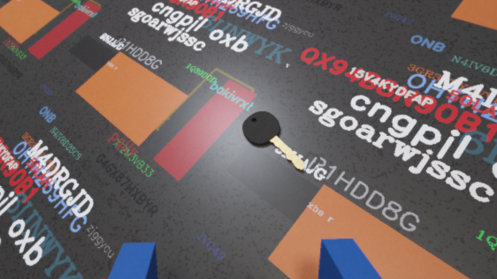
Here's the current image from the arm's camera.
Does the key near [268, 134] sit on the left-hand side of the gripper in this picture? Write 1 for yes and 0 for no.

0

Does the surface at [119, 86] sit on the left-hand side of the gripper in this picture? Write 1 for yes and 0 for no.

1

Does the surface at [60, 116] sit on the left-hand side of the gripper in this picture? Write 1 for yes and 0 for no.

1

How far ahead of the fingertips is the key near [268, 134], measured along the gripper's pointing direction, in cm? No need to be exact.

11 cm

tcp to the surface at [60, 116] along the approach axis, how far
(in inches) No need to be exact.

7 in

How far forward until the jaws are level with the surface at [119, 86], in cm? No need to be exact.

19 cm

